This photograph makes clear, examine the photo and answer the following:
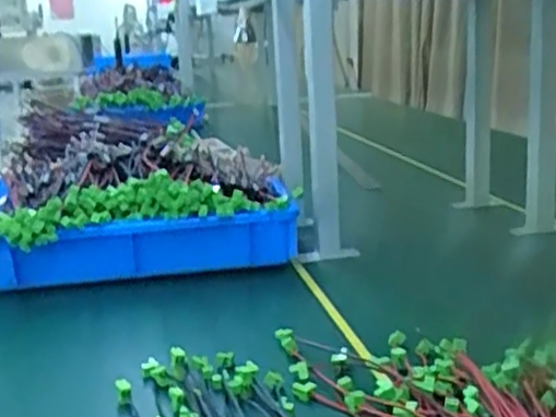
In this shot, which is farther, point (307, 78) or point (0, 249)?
point (307, 78)

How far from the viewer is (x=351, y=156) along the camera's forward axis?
7.511 feet

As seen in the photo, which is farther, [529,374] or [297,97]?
[297,97]

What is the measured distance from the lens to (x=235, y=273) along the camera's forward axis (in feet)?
3.302

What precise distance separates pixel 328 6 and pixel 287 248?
0.363 metres

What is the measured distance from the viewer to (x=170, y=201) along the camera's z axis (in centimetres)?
99.5

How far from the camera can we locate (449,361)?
0.679 meters

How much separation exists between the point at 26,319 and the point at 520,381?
23.10 inches

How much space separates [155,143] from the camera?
1.224 m

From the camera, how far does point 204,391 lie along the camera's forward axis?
2.237 ft

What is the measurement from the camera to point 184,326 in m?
0.875

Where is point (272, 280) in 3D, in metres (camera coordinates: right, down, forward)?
(-0.007, 0.094, 0.988)

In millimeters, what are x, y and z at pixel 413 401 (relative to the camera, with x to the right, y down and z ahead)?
(113, 161, 624)

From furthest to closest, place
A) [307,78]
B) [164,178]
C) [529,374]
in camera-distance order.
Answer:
[307,78]
[164,178]
[529,374]

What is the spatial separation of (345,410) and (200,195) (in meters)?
0.430

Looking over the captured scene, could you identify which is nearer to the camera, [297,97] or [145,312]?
[145,312]

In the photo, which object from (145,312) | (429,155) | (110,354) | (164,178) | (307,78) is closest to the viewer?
(110,354)

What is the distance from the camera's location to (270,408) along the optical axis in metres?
0.646

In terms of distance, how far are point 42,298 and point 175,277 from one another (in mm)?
170

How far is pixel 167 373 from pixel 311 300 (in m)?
0.261

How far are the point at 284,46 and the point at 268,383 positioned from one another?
2.485 feet

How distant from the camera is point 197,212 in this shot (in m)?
0.993

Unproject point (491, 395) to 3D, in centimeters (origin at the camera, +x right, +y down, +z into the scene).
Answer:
(17.5, 15.4, 61.6)
